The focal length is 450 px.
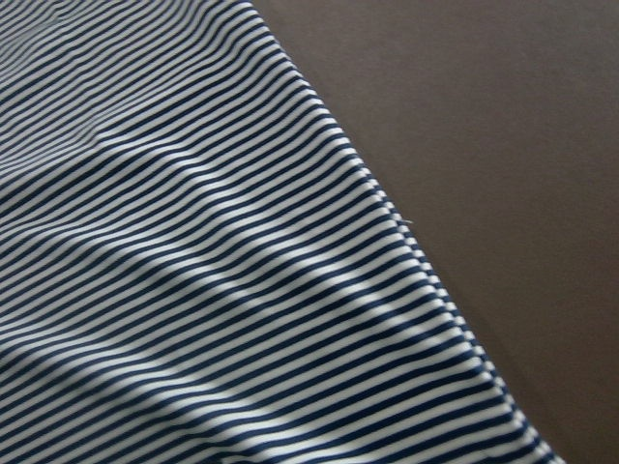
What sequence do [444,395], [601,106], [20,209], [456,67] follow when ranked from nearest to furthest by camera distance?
[444,395]
[601,106]
[456,67]
[20,209]

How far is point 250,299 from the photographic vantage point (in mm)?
203

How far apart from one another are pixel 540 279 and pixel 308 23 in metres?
0.169

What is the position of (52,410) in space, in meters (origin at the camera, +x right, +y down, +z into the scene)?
(-0.123, 0.086, 0.213)

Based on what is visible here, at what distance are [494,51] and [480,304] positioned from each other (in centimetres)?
11.7

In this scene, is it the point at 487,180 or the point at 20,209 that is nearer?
the point at 487,180

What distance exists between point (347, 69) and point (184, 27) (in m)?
0.104

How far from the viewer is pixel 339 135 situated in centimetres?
20.4

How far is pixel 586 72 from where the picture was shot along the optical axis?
194 mm

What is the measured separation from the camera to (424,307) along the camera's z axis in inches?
7.01

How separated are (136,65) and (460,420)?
0.252 metres

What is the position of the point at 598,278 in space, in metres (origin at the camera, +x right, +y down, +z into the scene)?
(0.112, 0.019, 0.174)

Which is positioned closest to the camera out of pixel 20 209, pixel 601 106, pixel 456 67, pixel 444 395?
pixel 444 395

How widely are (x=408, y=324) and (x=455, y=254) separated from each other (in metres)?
0.036

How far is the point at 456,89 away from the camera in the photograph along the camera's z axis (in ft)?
0.677

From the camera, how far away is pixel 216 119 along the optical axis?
0.236 meters

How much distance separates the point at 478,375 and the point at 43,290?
218 mm

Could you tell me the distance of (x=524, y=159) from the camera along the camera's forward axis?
191 millimetres

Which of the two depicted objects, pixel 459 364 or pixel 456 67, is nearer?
pixel 459 364

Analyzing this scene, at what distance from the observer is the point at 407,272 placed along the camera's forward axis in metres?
0.184

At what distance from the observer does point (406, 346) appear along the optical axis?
176mm

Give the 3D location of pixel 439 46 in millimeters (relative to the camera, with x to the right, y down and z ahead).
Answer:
(62, -88, 214)

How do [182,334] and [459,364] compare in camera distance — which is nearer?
[459,364]
